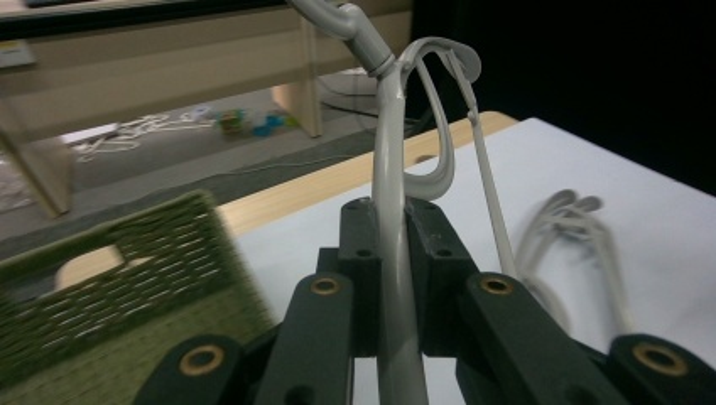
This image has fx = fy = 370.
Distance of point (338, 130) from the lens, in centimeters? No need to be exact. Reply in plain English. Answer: Relative to the camera, point (338, 130) sits at a depth of 210 cm.
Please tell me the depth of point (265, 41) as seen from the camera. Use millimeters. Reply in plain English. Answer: The distance from the camera to point (265, 41) is 1640 mm.
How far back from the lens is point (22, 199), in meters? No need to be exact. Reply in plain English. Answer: Along the camera's viewing axis, point (22, 199) is 1.63 m out.
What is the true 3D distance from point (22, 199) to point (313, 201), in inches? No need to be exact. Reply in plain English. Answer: The distance separating point (22, 199) and point (313, 201) is roughly 71 in.
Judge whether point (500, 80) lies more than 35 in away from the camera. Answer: yep
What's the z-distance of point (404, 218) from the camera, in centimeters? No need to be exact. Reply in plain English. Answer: The depth of point (404, 218) is 10 cm.
